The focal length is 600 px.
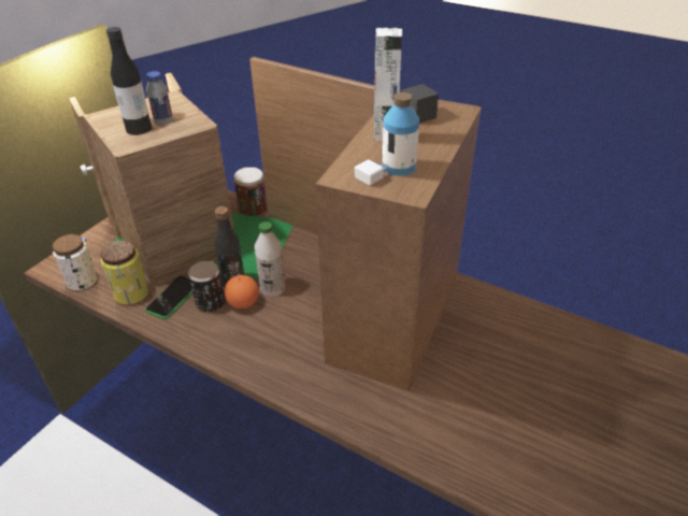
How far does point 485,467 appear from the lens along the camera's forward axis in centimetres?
116.2

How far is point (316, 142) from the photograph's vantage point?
59.90 inches

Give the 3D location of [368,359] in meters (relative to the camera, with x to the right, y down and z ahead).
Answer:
(0.051, 0.217, 1.290)

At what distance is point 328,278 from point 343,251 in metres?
0.088

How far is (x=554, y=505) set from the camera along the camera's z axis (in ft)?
3.613

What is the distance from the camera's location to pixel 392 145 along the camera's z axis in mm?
1032

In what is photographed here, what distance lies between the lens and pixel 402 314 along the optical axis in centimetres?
116.3

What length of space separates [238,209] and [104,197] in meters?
0.380

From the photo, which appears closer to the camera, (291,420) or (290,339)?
(290,339)

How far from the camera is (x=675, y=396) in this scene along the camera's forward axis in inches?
50.46

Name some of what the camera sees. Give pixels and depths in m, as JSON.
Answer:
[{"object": "bottle", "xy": [158, 99], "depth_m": 1.383}, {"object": "box", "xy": [386, 75], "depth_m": 1.075}, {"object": "jar", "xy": [74, 262], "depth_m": 1.496}]

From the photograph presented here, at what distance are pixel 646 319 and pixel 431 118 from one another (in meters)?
1.715

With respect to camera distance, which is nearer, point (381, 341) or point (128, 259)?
point (381, 341)

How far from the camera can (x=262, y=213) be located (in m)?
1.805

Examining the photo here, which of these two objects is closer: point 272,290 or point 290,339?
point 290,339

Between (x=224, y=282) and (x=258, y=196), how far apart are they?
327 millimetres

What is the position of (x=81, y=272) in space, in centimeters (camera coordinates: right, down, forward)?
(-66.1, 3.6, 152.1)

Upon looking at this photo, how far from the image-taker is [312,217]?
1.690 metres
